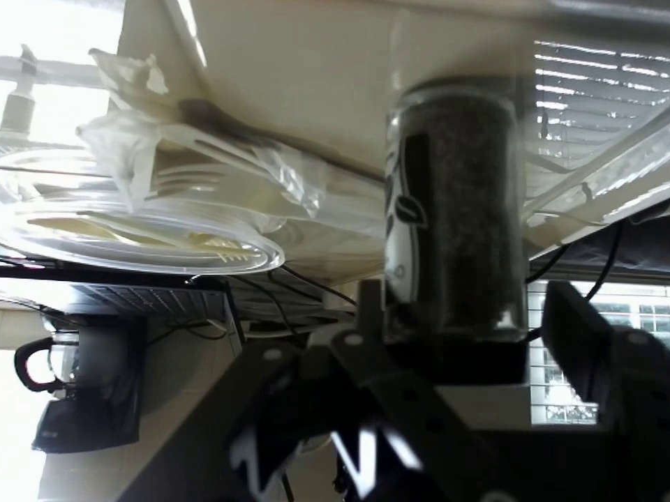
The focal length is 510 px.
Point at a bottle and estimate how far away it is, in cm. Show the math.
Pixel: (470, 208)
Endpoints: (456, 77), (456, 335)
Apparent span = 335 - 77 = 258 px
True span ~ 7.7 cm
Depth = focal length * true span / apparent span = 510 * 7.7 / 258 = 15.2 cm
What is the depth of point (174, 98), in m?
0.17
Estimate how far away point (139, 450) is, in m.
1.04
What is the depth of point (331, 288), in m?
0.53
